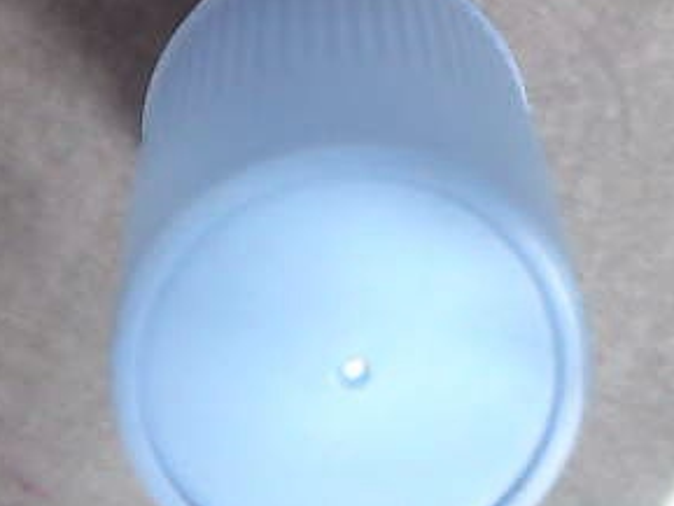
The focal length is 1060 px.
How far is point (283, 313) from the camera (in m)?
0.12
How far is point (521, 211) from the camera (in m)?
0.12
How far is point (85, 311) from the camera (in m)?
0.26
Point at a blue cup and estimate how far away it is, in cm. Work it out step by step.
Position in the image: (350, 339)
Edge pixels: (124, 266), (567, 266)
Span in pixels = 567 - 124 = 443 px
True span ≈ 5.2 cm
Distance = focal length · true span / span in pixels = 1060 · 5.2 / 443 = 12.4 cm
